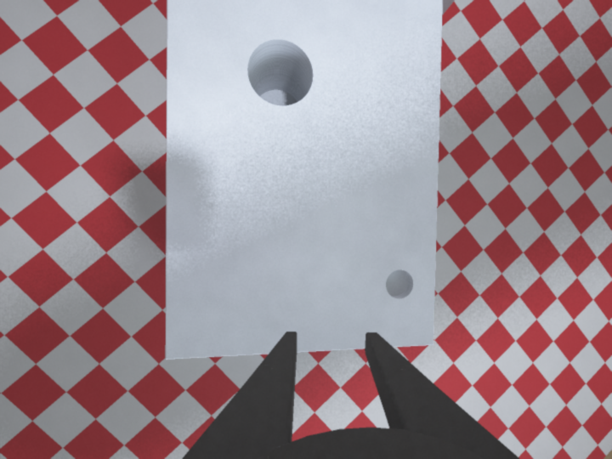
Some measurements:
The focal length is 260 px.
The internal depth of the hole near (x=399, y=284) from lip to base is 5 millimeters.
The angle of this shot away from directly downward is 8 degrees.
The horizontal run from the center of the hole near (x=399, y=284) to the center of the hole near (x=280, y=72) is 127 millimeters.
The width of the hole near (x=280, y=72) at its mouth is 33 millimeters.
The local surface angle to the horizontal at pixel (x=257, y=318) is 0 degrees.
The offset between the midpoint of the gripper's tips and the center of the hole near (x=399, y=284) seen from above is 49 millimeters.
